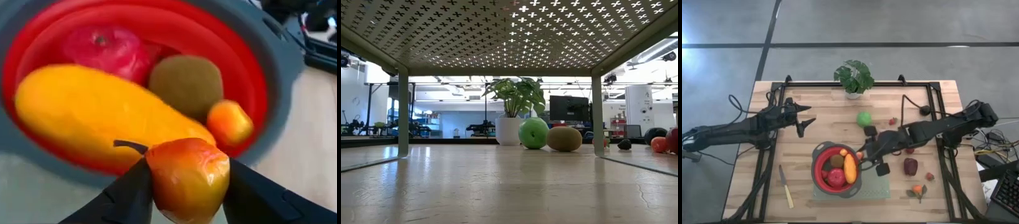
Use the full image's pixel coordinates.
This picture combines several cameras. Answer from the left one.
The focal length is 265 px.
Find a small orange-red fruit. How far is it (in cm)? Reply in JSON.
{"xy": [188, 183], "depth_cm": 8.5}
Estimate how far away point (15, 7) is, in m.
0.176
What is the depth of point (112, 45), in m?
0.181
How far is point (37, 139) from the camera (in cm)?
13.6
